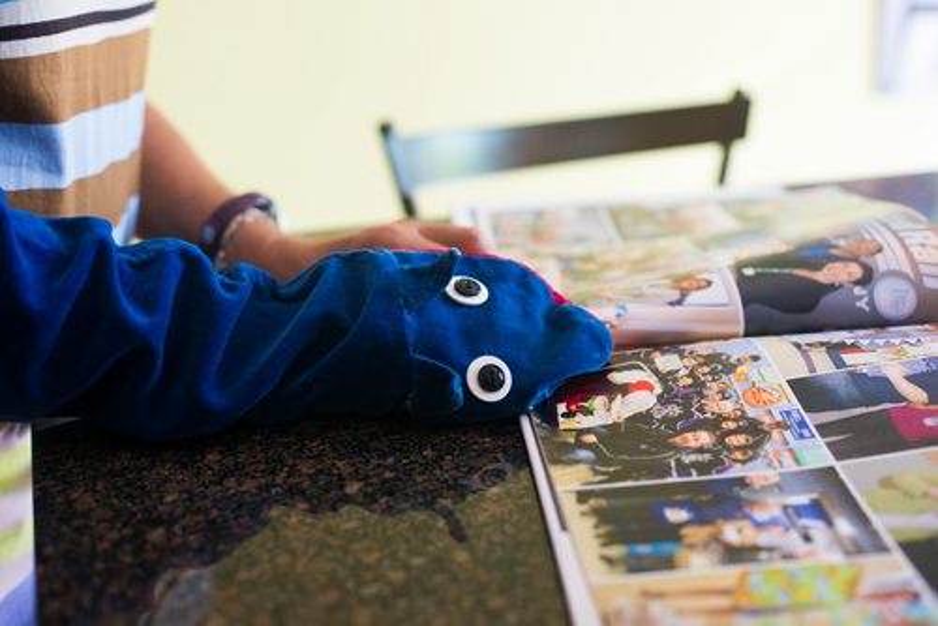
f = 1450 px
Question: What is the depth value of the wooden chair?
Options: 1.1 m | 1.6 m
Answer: 1.6 m

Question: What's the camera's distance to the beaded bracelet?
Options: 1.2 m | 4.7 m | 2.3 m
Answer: 1.2 m

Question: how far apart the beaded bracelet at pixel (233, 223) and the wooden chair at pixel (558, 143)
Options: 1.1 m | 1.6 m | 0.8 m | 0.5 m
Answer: 0.5 m

